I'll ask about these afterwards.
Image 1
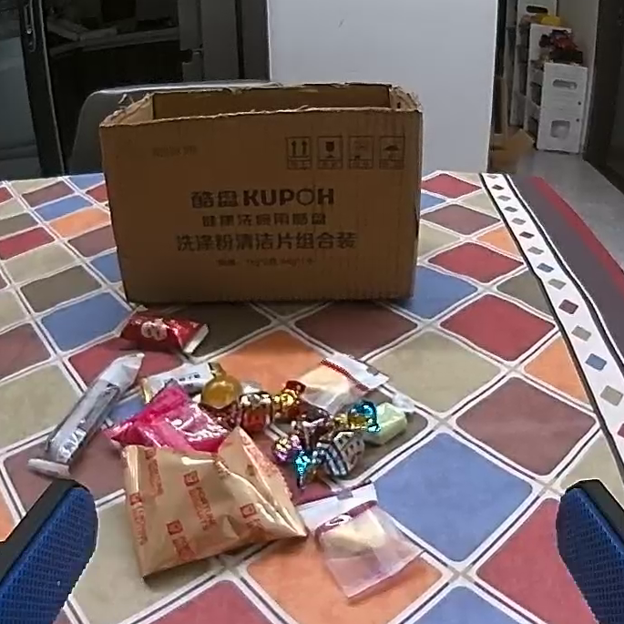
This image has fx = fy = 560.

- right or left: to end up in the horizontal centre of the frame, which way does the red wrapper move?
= right
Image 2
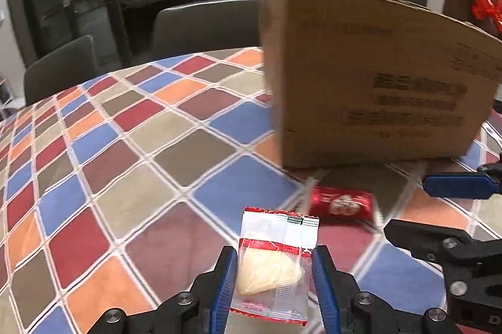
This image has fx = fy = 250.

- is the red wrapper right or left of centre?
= right
